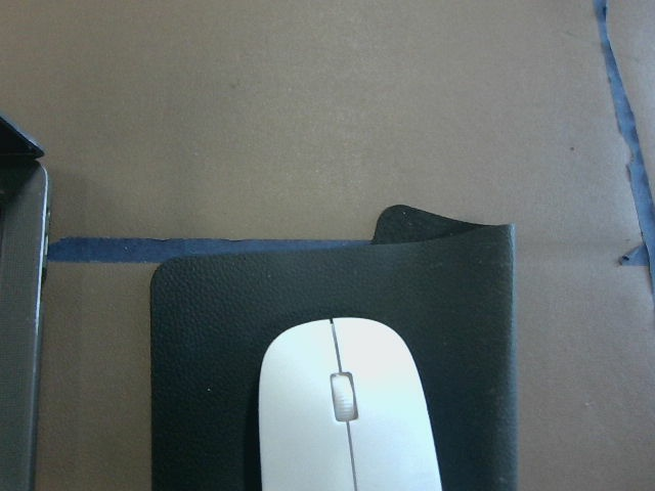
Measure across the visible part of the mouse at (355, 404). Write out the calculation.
Actual span ≈ 5.6 cm
Edges: (259, 404), (426, 404)
Span in the image = 426 - 259 = 167 px
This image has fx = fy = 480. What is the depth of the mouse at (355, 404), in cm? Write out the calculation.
Distance from the camera = focal length * actual span / span in the image = 480 * 5.6 / 167 = 16.1 cm
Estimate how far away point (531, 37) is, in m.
0.243
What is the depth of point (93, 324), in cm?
17.5
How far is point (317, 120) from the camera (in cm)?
21.2
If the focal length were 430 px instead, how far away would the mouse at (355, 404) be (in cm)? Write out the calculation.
Distance from the camera = focal length * actual span / span in the image = 430 * 5.6 / 167 = 14.4 cm
